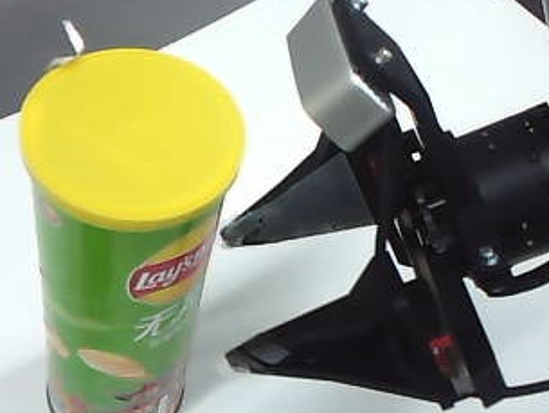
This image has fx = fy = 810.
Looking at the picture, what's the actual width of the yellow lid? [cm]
Close to 6.7 cm.

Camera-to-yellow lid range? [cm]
About 25.5 cm from the camera.

